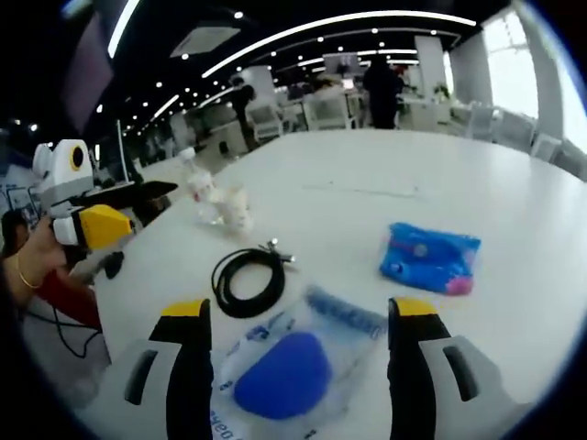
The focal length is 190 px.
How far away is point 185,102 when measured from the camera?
3566 mm

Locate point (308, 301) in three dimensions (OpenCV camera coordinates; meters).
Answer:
(0.012, 0.094, 0.202)

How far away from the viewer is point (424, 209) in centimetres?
29.9

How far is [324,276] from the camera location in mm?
244

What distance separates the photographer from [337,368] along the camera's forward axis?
0.14 metres

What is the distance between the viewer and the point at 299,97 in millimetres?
3169

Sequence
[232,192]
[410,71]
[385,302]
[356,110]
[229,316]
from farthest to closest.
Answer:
1. [410,71]
2. [356,110]
3. [232,192]
4. [229,316]
5. [385,302]

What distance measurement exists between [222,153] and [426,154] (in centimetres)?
474.4

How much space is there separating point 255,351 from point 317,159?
558 millimetres

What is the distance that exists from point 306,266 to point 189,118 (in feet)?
16.57

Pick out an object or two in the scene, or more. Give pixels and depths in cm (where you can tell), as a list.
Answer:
- blue packet (430, 258): 19.8 cm
- coiled cable (249, 279)
- bottle (204, 192): 36.7 cm

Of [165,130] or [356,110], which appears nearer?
[356,110]

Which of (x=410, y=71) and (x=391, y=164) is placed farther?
(x=410, y=71)

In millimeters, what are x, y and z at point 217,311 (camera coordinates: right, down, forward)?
(-108, 128, 226)

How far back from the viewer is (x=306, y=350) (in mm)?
155

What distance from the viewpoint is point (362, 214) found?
329 mm

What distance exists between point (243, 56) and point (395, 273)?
5.31m

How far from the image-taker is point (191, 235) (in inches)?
15.81
